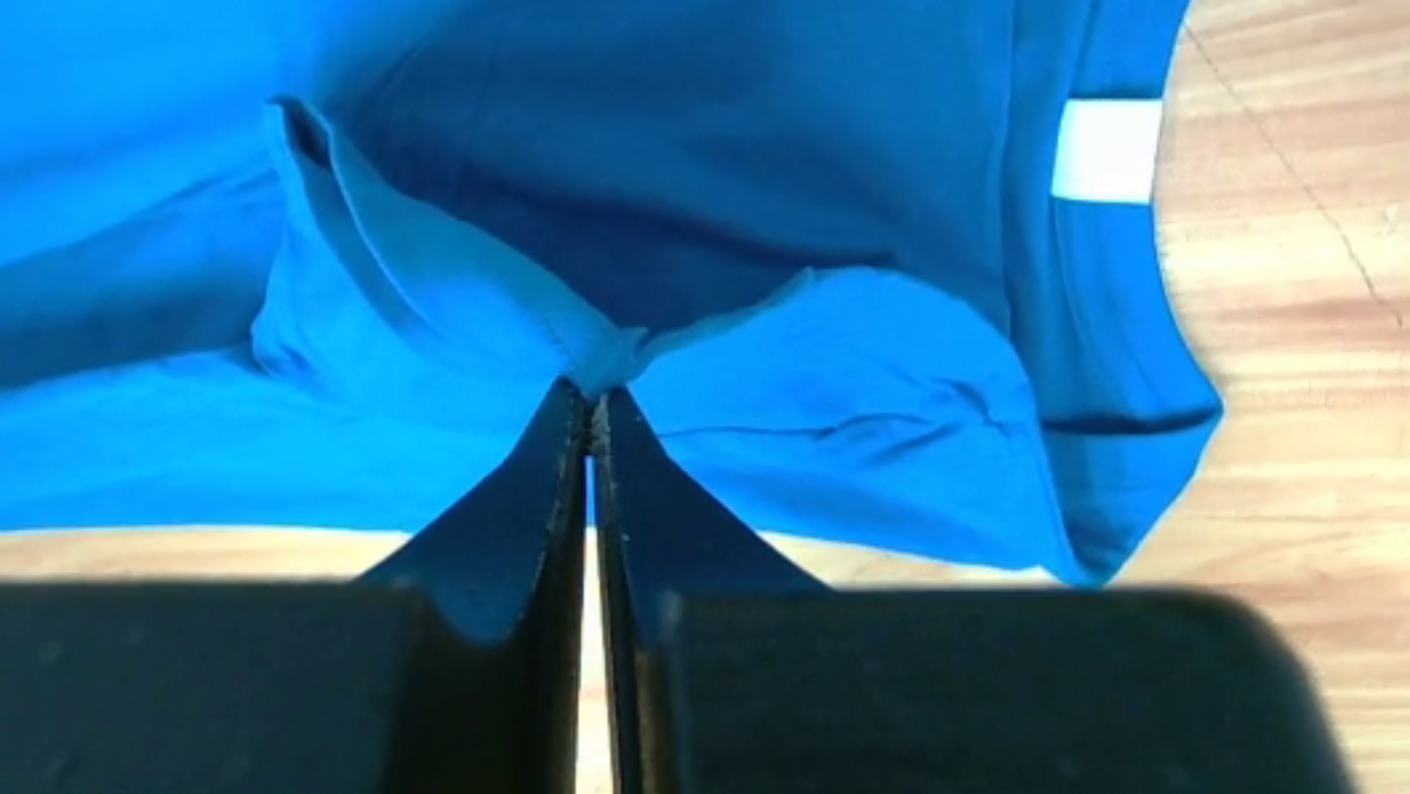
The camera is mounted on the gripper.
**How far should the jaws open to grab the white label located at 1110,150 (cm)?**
I'd put it at 2.3 cm.

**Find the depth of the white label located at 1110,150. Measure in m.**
0.247 m, roughly.

